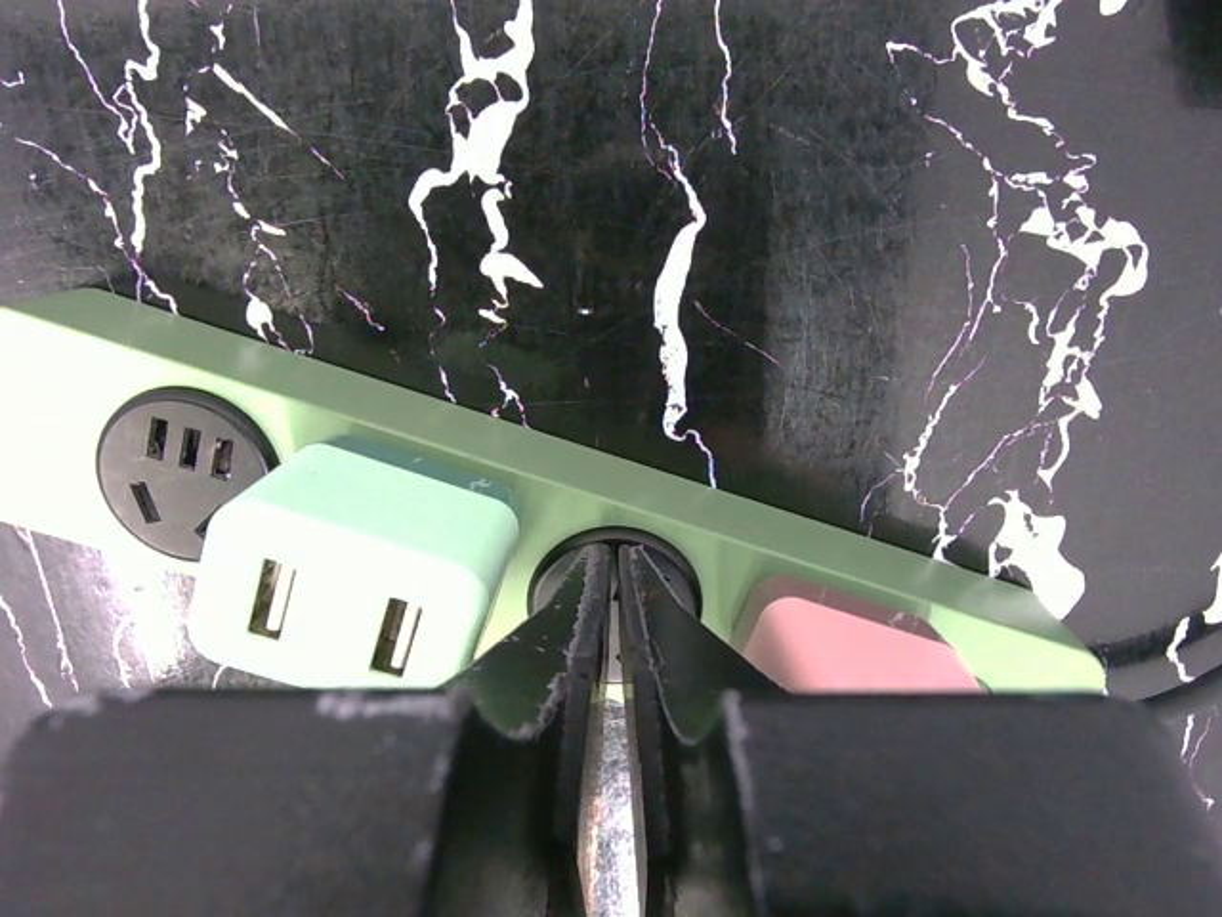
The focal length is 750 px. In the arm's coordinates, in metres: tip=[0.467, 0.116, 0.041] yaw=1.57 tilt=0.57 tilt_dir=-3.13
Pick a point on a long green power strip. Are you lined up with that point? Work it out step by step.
Long green power strip: at (83, 352)
Going straight down, the gripper lands at: (609, 563)
Gap right in the picture: about -0.099 m
Gap up in the picture: about 0.043 m
Picture right, in the arm's axes = (cos(yaw), sin(yaw)) = (cos(1.57), sin(1.57)) = (0.001, 1.000)
Picture up, in the arm's axes = (-sin(yaw), cos(yaw)) = (-1.000, 0.001)
Move = gap right * picture right + gap up * picture up = -0.099 * (0.001, 1.000) + 0.043 * (-1.000, 0.001) = (-0.043, -0.099) m
Goal = tip + move = (0.467, 0.116) + (-0.043, -0.099) = (0.424, 0.017) m
Distance to move = sqrt((-0.043)^2 + (-0.099)^2) = 0.108 m
Lined up (within 0.02 m)? 0.108 >= 0.02, so no
